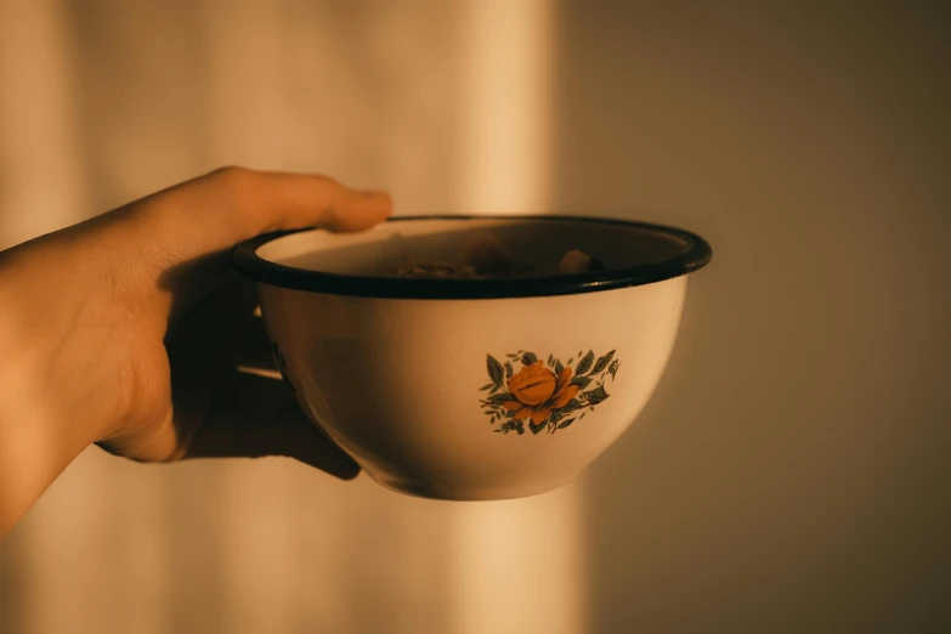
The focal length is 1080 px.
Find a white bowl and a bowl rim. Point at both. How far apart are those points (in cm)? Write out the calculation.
White bowl: at (471, 347), depth: about 32.5 cm
Bowl rim: at (473, 287), depth: about 31.5 cm
Difference across the image: about 1.8 cm
Depth difference = 32.5 - 31.5 = 1.0 cm
Distance = sqrt(difference across the image^2 + depth difference^2) = sqrt(1.8^2 + 1.0^2) = 2.1 cm
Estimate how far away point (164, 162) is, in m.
0.485
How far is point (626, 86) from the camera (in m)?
0.482
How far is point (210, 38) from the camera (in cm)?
47.5
